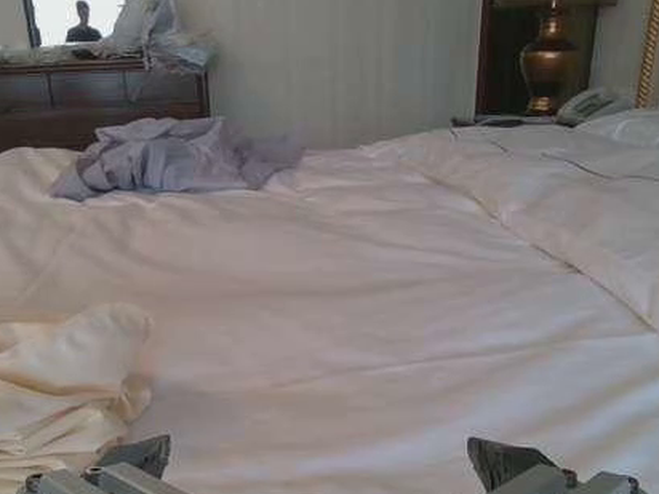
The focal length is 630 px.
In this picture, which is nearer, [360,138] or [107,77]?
[107,77]

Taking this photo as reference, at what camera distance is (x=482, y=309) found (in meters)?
0.606

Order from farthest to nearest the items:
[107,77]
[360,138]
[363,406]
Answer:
[360,138]
[107,77]
[363,406]

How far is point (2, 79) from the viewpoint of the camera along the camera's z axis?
2.943 m

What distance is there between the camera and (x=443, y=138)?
61.77 inches

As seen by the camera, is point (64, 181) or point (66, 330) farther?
point (64, 181)

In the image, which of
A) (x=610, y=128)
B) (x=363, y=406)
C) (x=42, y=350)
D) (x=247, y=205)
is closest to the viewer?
(x=42, y=350)

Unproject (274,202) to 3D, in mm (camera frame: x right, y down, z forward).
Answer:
(-96, -76, 1090)

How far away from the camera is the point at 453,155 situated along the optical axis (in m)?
1.296

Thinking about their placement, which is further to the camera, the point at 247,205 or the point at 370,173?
the point at 370,173

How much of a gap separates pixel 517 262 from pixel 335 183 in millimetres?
603

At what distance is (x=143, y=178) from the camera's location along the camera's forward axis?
1220 mm

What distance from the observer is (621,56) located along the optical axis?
2468 mm

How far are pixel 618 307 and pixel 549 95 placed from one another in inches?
84.24

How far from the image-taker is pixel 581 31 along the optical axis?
2611mm

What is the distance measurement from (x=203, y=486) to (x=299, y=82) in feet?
11.370

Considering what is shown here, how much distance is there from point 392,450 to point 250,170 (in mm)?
954

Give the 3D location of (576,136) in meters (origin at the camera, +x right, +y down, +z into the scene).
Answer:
(0.578, -0.256, 1.540)

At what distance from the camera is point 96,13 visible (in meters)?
3.356

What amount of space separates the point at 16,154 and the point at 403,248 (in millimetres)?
1266

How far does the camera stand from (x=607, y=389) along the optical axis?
47.0 centimetres

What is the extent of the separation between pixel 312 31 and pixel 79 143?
1.427 metres

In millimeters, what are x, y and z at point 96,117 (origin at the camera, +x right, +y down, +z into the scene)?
(-1138, -632, 3061)
